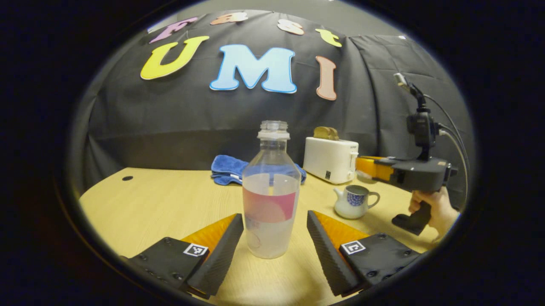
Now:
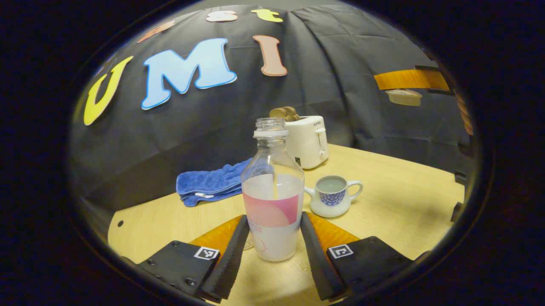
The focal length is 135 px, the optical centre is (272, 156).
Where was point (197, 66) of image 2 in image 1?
[267, 69]
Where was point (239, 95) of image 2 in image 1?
[294, 106]
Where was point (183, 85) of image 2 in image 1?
[251, 81]
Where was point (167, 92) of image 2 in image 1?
[236, 82]
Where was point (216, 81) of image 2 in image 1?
[280, 88]
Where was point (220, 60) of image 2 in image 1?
[286, 71]
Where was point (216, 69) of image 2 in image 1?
[281, 78]
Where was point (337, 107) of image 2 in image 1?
[370, 141]
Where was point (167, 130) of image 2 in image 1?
[223, 114]
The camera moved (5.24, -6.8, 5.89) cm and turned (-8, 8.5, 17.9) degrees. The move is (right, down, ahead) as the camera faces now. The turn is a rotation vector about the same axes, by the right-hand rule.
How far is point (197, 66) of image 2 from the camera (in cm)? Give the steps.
Same point in image 1: (267, 69)
Lens distortion: too large to triangulate
Estimated depth: about 33.0 cm
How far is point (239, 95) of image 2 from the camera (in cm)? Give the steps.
Same point in image 1: (294, 106)
Lens distortion: too large to triangulate
Estimated depth: about 44.7 cm
